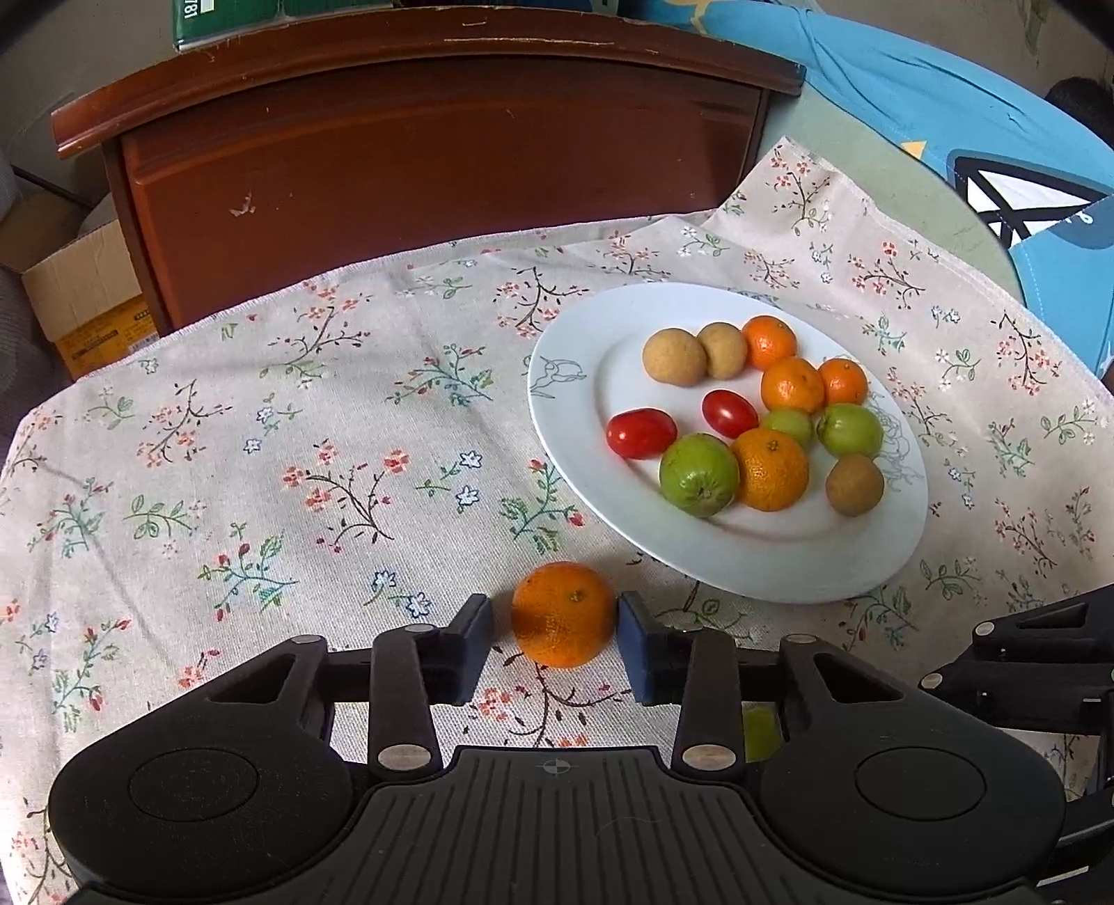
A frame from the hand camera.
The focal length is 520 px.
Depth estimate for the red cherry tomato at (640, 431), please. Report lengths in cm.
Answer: Roughly 19.8 cm
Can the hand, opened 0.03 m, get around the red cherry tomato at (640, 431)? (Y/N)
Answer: Y
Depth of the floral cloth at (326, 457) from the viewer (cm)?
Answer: Roughly 20.5 cm
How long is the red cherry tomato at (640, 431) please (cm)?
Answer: Roughly 2.9 cm
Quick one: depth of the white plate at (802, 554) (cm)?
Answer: Roughly 17.8 cm
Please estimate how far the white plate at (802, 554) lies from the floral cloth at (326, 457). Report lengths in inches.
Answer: Roughly 7.7 in
